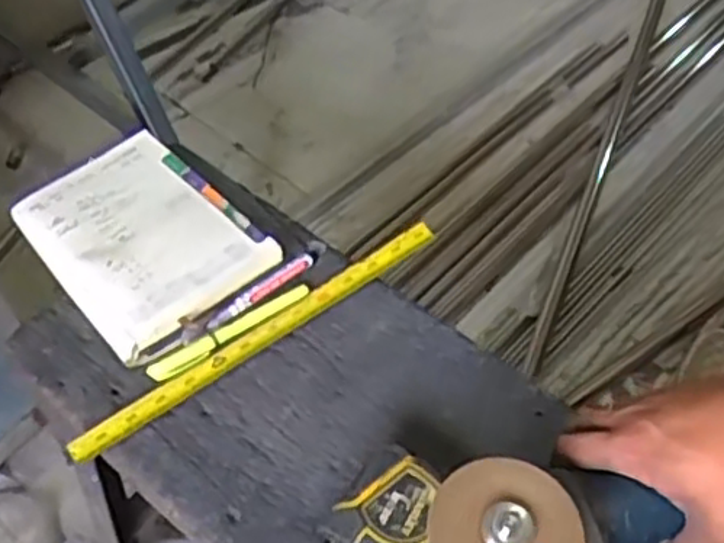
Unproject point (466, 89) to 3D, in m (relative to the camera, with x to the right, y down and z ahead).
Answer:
(0.170, -0.296, 1.398)

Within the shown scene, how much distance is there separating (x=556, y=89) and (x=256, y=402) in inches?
35.55

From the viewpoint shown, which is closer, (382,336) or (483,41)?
(382,336)

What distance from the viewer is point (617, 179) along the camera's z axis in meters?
1.272

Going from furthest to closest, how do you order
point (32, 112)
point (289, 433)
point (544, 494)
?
1. point (32, 112)
2. point (289, 433)
3. point (544, 494)

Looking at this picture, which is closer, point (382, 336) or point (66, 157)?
point (382, 336)

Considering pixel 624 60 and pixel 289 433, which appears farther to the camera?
pixel 624 60

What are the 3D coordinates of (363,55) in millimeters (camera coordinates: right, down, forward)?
(2, -370, 1480)

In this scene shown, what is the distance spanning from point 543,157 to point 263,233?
71.4cm

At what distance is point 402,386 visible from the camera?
65.7cm

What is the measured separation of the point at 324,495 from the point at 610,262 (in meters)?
0.719

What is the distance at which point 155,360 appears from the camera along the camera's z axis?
66.6 cm

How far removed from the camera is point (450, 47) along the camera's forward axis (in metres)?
1.455

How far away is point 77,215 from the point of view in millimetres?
741

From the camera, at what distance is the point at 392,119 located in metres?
1.384

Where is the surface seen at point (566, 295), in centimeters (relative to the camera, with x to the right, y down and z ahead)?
(27.6, 3.2, 116.2)

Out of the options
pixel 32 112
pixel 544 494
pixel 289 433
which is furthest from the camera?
pixel 32 112

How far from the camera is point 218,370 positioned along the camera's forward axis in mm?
672

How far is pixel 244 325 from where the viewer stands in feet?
2.265

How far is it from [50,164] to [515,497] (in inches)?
39.57

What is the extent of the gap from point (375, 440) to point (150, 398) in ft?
0.571

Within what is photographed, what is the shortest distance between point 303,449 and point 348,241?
26.62 inches

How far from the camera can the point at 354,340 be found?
26.79 inches
